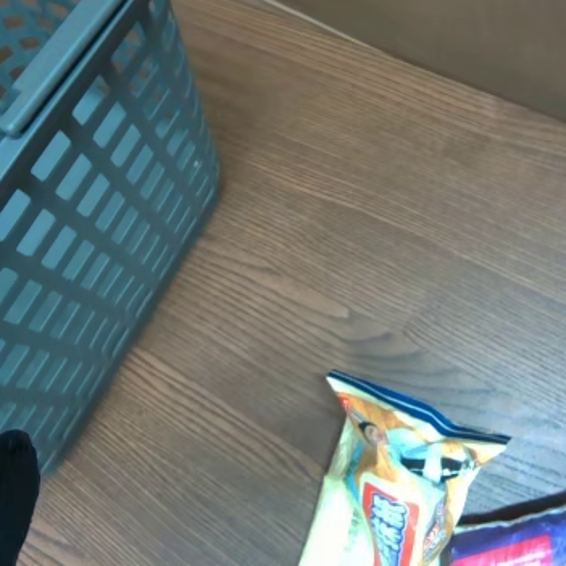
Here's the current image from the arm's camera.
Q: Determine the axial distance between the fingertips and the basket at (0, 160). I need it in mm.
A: Roughly 147mm
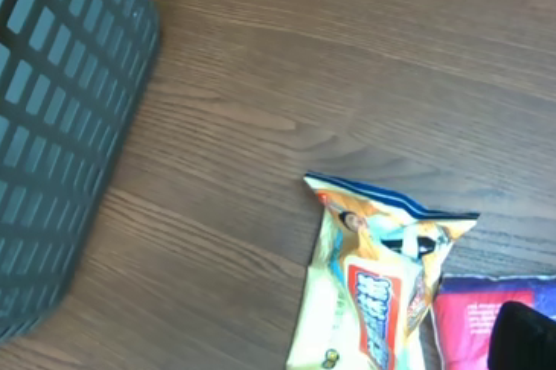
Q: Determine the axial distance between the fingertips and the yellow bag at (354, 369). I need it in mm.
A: Roughly 205mm
